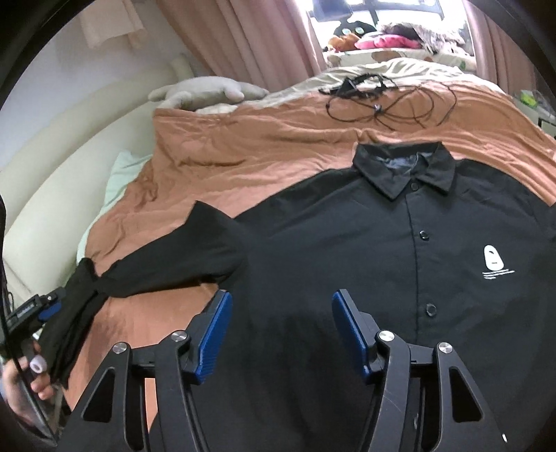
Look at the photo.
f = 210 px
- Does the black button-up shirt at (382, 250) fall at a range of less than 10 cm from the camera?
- No.
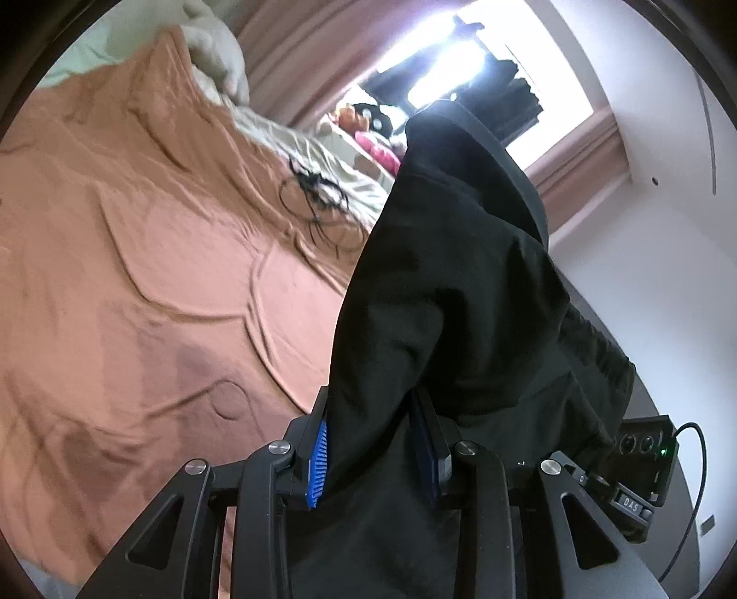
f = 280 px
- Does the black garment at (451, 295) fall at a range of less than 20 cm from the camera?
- Yes.
